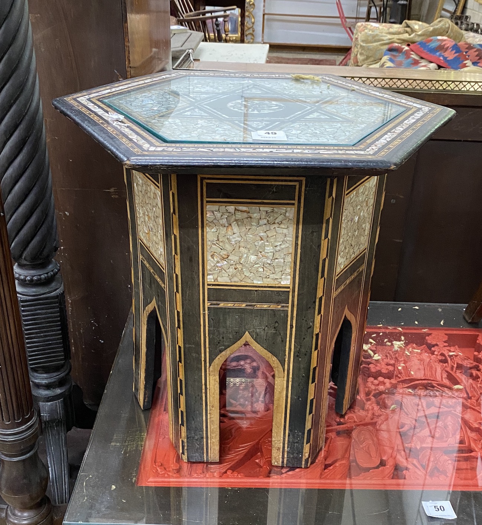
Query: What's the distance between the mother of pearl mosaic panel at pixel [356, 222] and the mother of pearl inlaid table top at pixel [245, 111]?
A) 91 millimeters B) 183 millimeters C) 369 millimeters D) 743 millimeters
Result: B)
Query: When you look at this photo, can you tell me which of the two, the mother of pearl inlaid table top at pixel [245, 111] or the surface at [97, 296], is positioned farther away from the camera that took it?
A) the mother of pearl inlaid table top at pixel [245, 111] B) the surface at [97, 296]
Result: B)
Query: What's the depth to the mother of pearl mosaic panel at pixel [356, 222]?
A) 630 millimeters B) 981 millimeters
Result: B)
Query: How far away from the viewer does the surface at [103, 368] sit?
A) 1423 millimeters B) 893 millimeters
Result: A)
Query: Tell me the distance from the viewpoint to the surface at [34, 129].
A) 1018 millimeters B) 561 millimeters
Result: A)
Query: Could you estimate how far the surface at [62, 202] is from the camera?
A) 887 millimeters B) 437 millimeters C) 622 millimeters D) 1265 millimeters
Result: D)
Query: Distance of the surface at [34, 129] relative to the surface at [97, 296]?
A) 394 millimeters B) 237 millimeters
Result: A)
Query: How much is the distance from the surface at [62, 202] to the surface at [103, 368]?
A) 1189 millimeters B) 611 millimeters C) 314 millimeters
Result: C)
